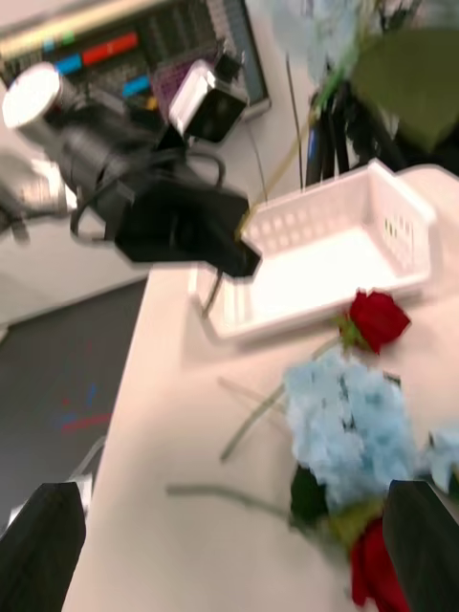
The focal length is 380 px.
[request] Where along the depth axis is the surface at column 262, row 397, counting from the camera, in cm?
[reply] about 52.2 centimetres
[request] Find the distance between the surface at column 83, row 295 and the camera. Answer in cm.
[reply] about 280.1 centimetres
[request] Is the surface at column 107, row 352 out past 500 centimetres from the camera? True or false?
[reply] false
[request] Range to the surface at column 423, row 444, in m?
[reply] about 0.394 metres
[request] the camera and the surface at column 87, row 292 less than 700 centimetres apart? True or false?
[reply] true
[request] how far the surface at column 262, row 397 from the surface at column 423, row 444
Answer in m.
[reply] about 0.204 metres
